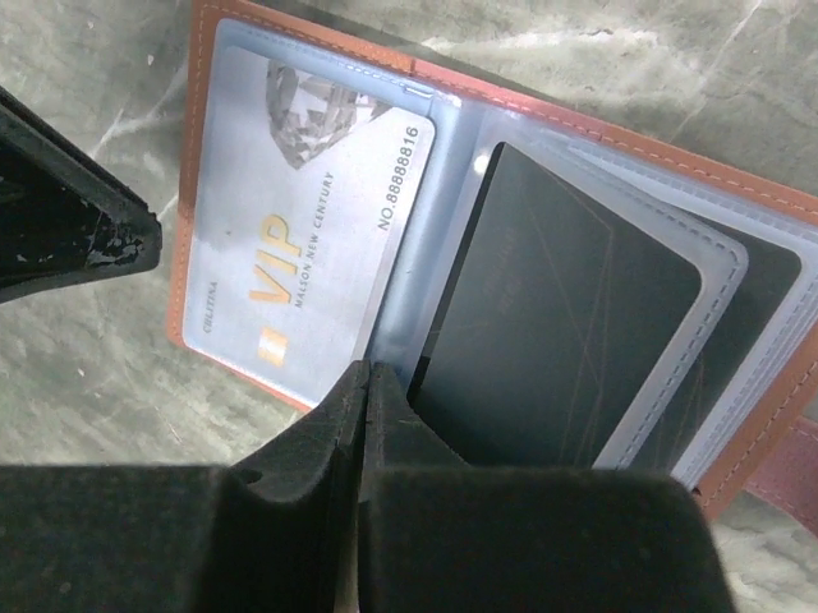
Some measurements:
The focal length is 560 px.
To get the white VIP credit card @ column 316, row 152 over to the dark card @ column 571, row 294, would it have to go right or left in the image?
Right.

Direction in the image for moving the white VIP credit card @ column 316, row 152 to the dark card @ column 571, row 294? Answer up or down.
Down.

